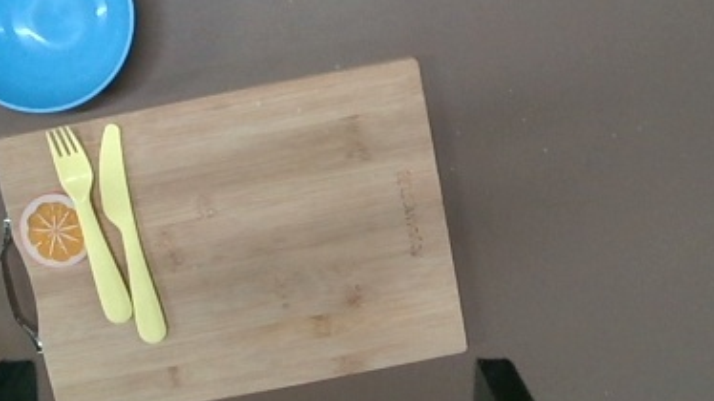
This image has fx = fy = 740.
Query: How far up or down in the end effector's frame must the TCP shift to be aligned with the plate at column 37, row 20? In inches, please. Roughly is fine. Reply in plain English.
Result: The up/down move of the end effector in its own frame that lines it up with the plate at column 37, row 20 is 3 in up.
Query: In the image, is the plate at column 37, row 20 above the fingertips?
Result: Yes.
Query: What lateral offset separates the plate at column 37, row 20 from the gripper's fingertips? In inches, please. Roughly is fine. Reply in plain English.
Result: 7 in left to line up with the plate at column 37, row 20.
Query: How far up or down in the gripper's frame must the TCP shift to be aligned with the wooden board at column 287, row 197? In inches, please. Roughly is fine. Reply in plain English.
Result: In the gripper's own frame, the vertical correction needed to align with the wooden board at column 287, row 197 is 2 in down.
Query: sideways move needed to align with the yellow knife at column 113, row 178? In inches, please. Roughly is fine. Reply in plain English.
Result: 5 in left.
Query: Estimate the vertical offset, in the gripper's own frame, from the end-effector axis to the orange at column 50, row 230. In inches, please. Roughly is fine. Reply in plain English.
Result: The up/down move of the end effector in its own frame that lines it up with the orange at column 50, row 230 is 3 in down.
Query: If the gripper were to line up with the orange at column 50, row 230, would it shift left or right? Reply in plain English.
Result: Looks like left.
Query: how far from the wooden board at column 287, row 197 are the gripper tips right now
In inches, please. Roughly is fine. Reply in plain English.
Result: 16 in, roughly.
